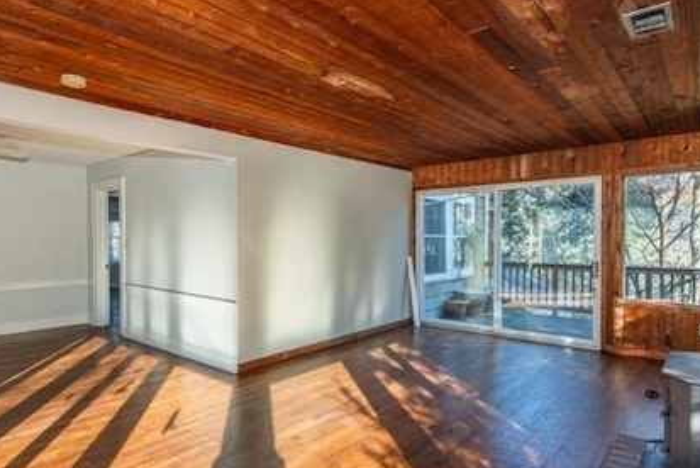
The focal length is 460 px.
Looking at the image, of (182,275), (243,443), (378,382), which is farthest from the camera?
(182,275)

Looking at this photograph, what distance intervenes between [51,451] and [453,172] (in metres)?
5.74

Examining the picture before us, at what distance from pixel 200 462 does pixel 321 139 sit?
3.36 meters

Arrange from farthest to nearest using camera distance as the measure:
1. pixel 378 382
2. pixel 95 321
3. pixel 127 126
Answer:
pixel 95 321 > pixel 378 382 > pixel 127 126

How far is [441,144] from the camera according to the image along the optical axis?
5.46 meters

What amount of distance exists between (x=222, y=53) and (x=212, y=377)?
3.09 m

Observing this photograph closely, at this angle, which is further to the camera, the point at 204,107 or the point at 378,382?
the point at 378,382

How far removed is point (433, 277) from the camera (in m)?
7.34

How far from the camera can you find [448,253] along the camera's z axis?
7.28 m

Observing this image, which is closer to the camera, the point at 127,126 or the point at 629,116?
the point at 127,126

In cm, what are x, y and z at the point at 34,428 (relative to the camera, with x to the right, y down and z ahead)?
(-226, 139, 312)

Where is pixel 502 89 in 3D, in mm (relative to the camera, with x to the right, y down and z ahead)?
(1079, -1033, 3443)

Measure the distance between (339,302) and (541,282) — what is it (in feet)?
8.68

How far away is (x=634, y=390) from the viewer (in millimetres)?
4249

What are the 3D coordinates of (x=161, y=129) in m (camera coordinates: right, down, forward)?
(-1.64, -0.90, 3.93)

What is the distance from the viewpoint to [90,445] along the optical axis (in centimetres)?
289

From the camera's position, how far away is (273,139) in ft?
16.2

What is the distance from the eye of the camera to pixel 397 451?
116 inches

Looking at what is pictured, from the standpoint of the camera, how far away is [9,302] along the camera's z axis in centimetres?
611

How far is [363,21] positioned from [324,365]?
11.8 feet

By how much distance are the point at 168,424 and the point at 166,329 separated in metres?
2.30

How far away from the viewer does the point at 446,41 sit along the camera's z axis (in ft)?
8.40
